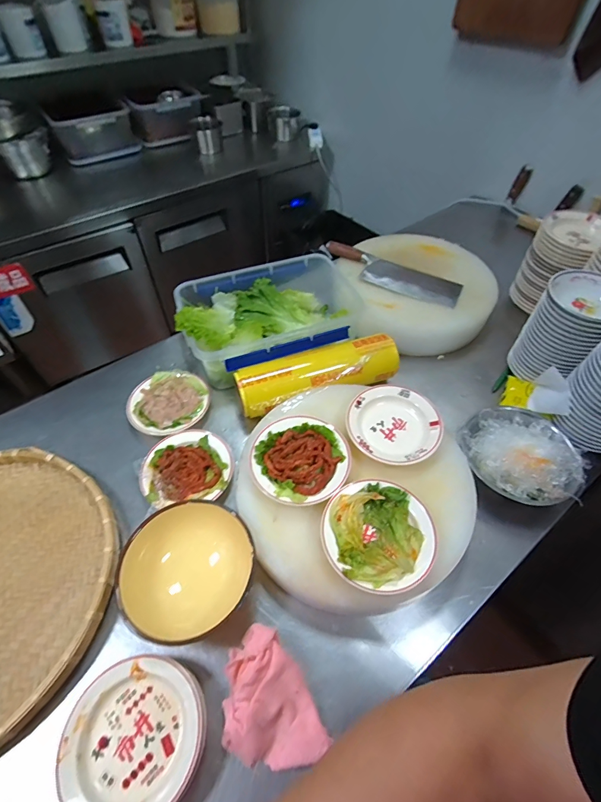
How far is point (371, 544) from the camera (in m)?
0.54
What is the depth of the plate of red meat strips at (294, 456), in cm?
62.6
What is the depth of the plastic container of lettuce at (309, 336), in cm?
88.9
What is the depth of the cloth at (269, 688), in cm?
48.1
